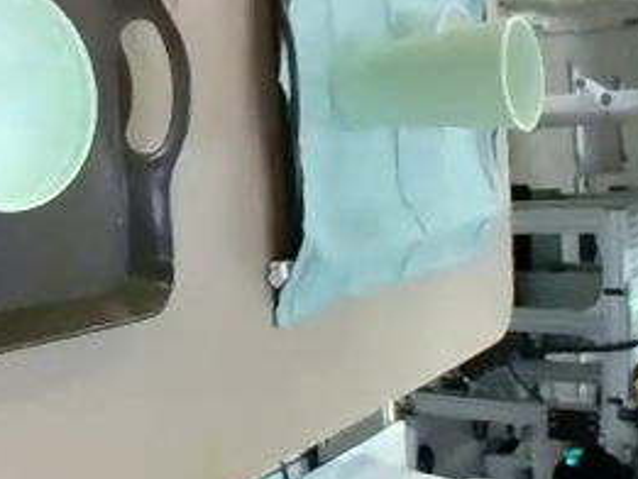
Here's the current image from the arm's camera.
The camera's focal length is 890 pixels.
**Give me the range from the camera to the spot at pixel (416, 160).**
Roughly 33.5 inches from the viewpoint.

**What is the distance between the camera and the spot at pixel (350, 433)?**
About 40.7 inches.

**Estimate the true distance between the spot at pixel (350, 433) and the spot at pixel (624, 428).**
63.3 inches or so.

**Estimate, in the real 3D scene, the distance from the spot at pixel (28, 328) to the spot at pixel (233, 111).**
Best guess: 9.6 inches.

